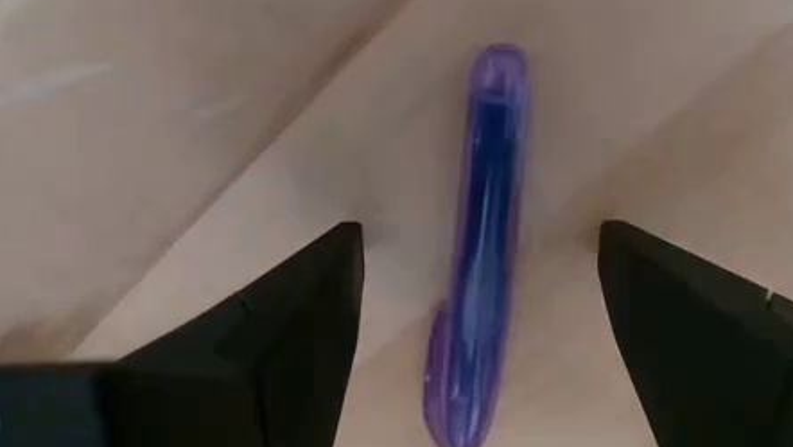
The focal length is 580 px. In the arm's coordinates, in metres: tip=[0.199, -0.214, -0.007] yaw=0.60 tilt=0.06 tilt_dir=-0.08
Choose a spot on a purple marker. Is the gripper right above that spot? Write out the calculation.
Purple marker: at (476, 245)
Going straight down, the gripper lands at: (487, 250)
Gap right in the image ≈ -0.002 m
Gap up in the image ≈ 0.002 m
Image right, in the arm's axes = (cos(yaw), sin(yaw)) = (cos(0.60), sin(0.60)) = (0.825, 0.565)
Image up, in the arm's axes = (-sin(yaw), cos(yaw)) = (-0.565, 0.825)
Move = gap right × image right + gap up × image up = -0.002 × (0.825, 0.565) + 0.002 × (-0.565, 0.825) = (-0.003, 0.001) m
Target = tip + move = (0.199, -0.214) + (-0.003, 0.001) = (0.196, -0.213) m
Length of the move = √((-0.003)² + 0.001²) = 0.003 m
Lined up (within 0.02 m)? 0.003 < 0.02, so yes
